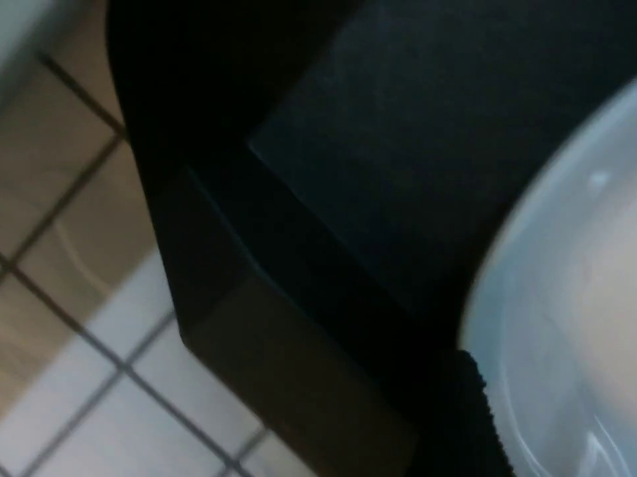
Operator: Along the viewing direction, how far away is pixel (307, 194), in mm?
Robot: 155 millimetres
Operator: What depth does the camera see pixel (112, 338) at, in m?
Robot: 0.163 metres
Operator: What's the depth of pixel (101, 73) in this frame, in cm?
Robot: 15.4 centimetres
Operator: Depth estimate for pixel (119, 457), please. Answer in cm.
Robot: 16.9 centimetres
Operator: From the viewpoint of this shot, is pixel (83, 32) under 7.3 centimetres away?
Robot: no
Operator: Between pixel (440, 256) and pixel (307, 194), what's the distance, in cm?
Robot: 3.8 centimetres
